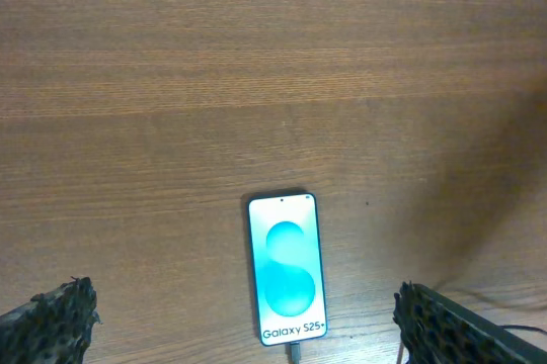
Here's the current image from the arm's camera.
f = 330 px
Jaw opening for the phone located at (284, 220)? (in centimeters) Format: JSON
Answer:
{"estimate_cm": 7.3}
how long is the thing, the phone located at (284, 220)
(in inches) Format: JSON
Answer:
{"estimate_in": 6.2}
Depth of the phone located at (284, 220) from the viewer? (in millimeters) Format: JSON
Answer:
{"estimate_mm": 352}
